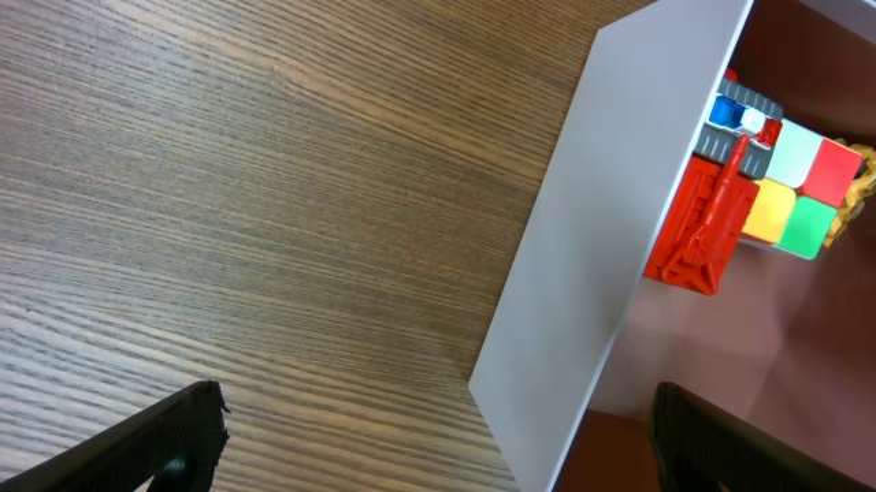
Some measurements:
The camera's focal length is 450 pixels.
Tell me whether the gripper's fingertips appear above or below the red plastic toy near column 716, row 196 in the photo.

Below

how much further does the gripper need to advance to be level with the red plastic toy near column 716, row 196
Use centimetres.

~8 cm

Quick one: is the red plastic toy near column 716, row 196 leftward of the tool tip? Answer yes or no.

No

